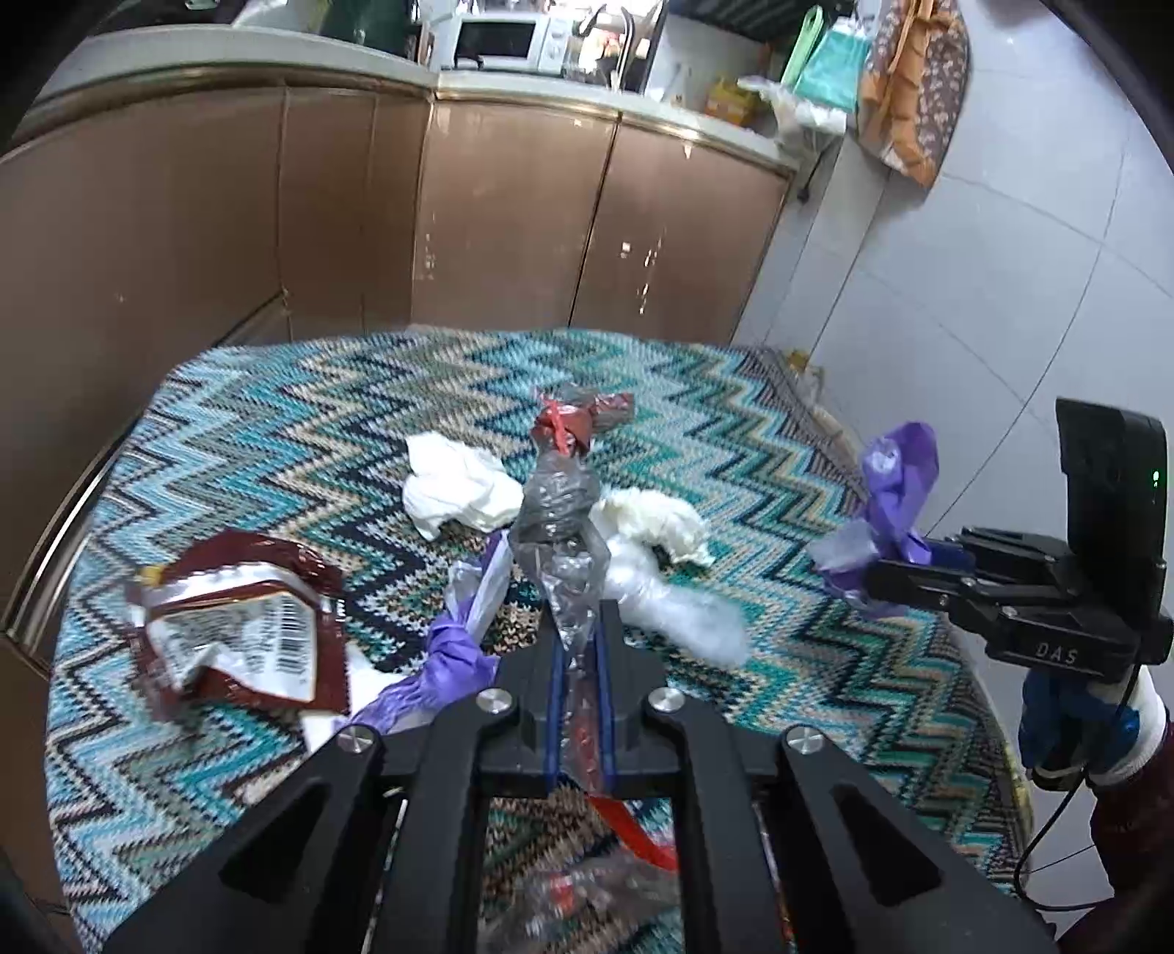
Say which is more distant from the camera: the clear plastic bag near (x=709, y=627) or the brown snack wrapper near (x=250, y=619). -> Farther: the clear plastic bag
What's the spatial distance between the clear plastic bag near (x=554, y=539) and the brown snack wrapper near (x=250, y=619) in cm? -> Looks like 12.8 cm.
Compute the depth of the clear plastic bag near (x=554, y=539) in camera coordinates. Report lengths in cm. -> It's about 12.7 cm away.
